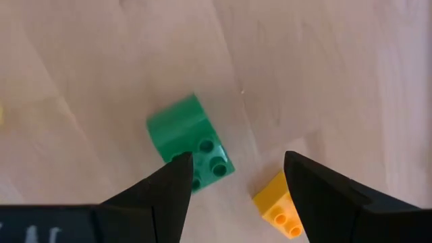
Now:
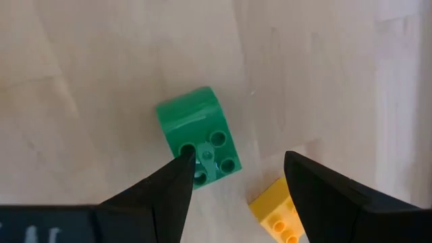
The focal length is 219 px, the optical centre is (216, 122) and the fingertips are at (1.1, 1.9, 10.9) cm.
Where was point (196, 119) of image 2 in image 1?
[183, 132]
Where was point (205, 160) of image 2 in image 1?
[197, 166]
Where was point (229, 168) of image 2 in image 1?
[221, 172]
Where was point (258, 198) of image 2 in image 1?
[260, 191]
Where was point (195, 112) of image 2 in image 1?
[181, 125]
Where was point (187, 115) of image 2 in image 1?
[174, 128]
